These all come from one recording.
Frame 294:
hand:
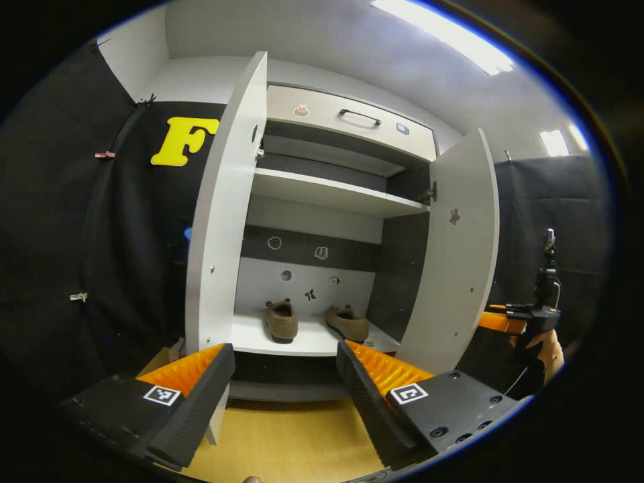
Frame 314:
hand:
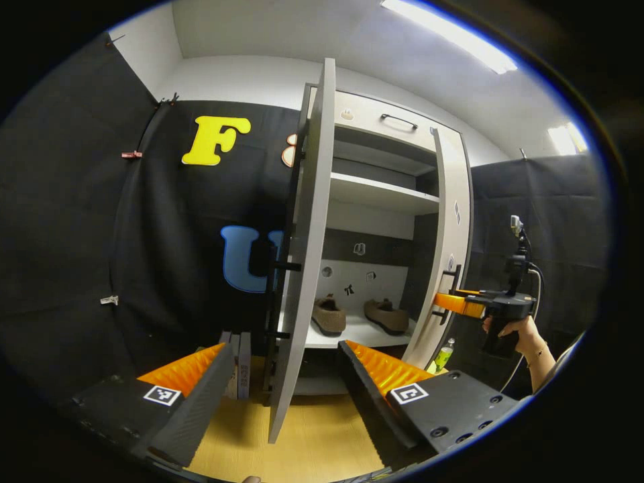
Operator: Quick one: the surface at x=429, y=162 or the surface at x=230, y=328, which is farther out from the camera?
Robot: The surface at x=230, y=328
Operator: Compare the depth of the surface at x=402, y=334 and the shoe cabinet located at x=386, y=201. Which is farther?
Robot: The shoe cabinet located at x=386, y=201
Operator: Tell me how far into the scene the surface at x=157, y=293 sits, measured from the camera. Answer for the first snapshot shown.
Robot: Around 26.5 inches
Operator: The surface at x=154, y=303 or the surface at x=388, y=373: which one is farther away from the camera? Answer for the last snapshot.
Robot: The surface at x=154, y=303
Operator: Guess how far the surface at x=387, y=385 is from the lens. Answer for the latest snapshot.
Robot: Around 3.2 inches
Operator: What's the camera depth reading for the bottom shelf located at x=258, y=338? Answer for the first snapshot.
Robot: Around 18.5 inches
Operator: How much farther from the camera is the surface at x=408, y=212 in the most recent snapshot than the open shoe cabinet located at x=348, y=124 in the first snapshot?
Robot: 11.1 inches
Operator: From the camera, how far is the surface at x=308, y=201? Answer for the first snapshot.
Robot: Around 26.8 inches
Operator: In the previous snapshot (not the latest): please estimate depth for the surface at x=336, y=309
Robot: Around 25.4 inches
